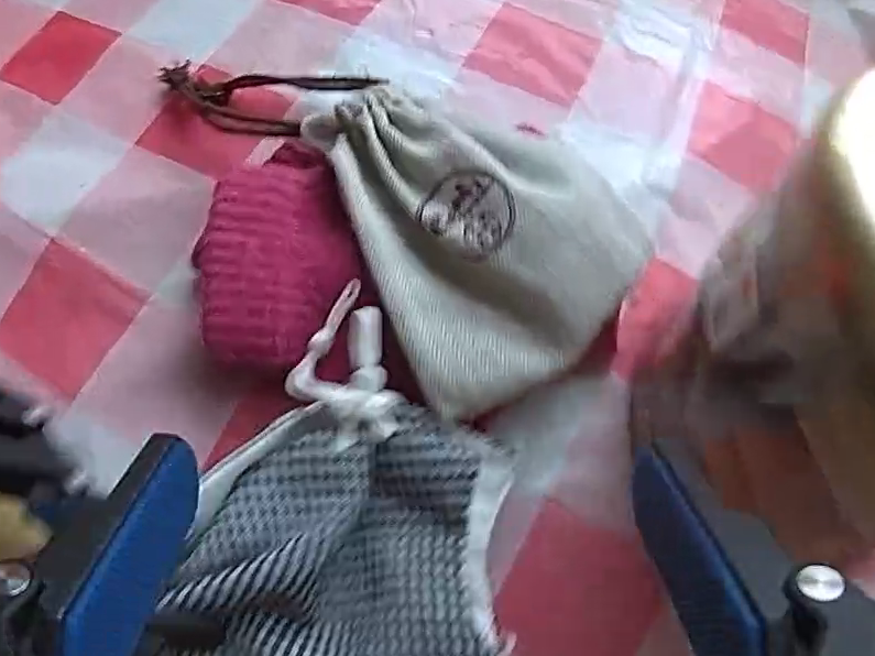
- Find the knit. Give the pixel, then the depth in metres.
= (275, 270), 0.229 m
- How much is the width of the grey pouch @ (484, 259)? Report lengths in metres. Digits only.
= 0.092
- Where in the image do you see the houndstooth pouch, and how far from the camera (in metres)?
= (341, 589), 0.192 m
